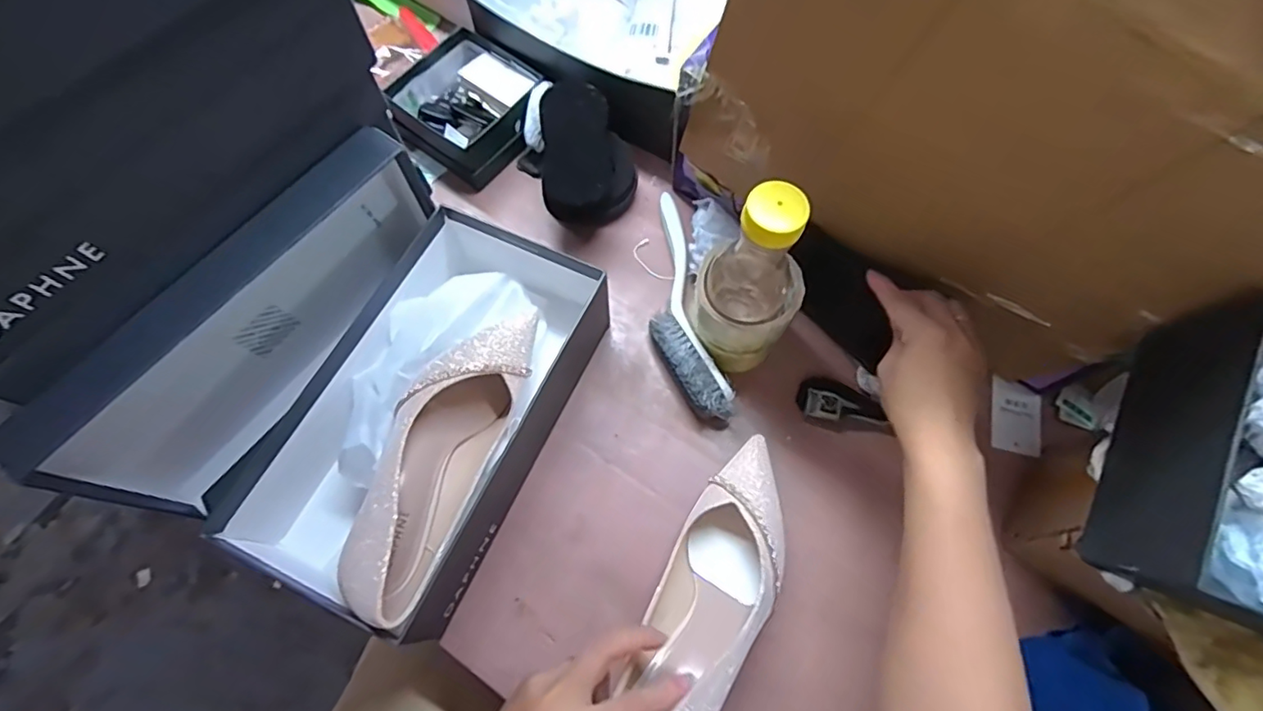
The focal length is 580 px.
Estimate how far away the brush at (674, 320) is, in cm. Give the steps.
Edges: (661, 194), (730, 418)
Actual span across the view: about 21.6 cm
Span in pixels = sqrt((730 - 661)^2 + (418 - 194)^2) = 234 px
Distance = focal length * actual span / span in pixels = 580 * 21.6 / 234 = 53.5 cm
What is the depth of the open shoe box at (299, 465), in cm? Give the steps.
Edges: (524, 236), (317, 602)
Actual span across the view: about 33.5 cm
Span in pixels = sqrt((524 - 317)^2 + (602 - 236)^2) = 420 px
Distance = focal length * actual span / span in pixels = 580 * 33.5 / 420 = 46.3 cm
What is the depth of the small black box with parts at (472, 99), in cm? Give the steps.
Edges: (410, 67), (522, 151)
Actual span across the view: about 14.6 cm
Span in pixels = sqrt((522 - 410)^2 + (151 - 67)^2) = 140 px
Distance = focal length * actual span / span in pixels = 580 * 14.6 / 140 = 60.5 cm
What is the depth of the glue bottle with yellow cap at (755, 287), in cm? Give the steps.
Edges: (808, 198), (707, 349)
Actual span across the view: about 13.9 cm
Span in pixels = sqrt((808 - 707)^2 + (349 - 198)^2) = 182 px
Distance = focal length * actual span / span in pixels = 580 * 13.9 / 182 = 44.3 cm
